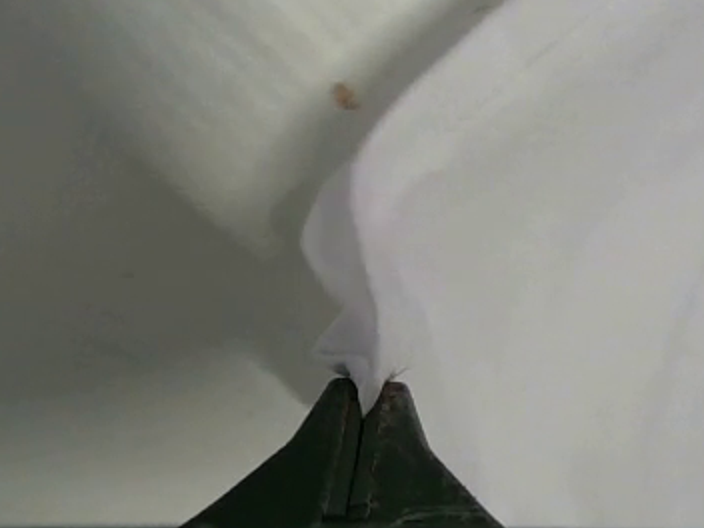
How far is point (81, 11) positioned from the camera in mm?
129

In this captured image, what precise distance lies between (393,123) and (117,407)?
8.8 cm

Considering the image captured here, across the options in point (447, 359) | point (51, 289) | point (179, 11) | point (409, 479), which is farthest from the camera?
point (447, 359)

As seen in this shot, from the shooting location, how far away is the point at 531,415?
0.20 m

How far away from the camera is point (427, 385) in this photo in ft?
0.61

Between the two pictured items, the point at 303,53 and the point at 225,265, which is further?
the point at 225,265

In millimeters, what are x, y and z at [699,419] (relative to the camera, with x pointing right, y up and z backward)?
(99, -44, -215)

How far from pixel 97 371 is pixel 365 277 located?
0.06 m

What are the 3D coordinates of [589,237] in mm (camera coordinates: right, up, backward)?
(53, 6, -172)

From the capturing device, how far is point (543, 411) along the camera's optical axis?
0.20 meters

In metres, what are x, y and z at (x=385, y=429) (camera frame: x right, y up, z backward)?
(0.005, -0.024, -0.112)

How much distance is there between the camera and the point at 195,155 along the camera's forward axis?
0.479 ft

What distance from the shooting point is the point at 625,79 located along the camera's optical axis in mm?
152

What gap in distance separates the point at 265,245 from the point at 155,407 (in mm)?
48

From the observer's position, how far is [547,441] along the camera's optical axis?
0.21 meters

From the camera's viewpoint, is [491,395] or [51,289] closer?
[51,289]

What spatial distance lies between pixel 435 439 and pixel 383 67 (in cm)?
9.8

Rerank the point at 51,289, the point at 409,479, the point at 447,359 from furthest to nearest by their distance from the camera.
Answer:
the point at 447,359 → the point at 51,289 → the point at 409,479

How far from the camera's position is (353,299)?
170mm

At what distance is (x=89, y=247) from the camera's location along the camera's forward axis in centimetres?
15.2

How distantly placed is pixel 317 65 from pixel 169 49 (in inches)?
0.99

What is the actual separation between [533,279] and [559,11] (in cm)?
5.9
